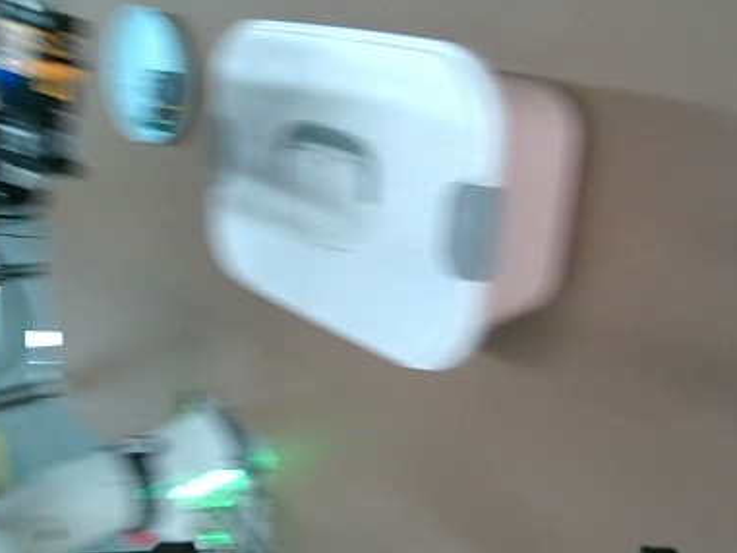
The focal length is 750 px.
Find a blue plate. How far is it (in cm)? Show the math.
Pixel: (146, 74)
Endpoints: (147, 6), (147, 142)
Span in the image = 142 - 6 = 136 px
Physical span: about 19.0 cm
Distance from the camera = focal length * physical span / span in the image = 750 * 19.0 / 136 = 104.8 cm
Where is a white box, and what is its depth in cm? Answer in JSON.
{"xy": [356, 188], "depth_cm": 58.4}
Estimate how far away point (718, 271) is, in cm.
55.8
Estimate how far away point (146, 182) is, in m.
1.15
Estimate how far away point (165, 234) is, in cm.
113.7
